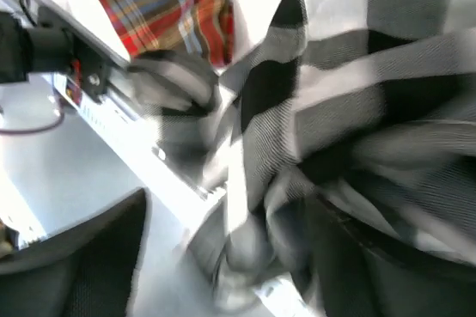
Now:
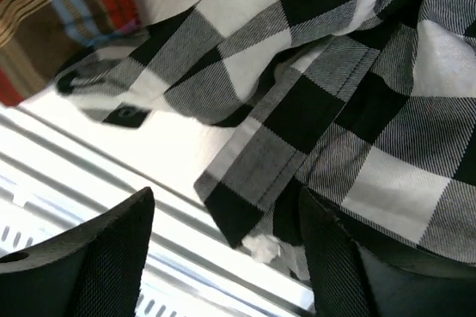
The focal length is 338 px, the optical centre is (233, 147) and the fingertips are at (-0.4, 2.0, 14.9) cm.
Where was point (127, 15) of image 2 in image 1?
[219, 56]
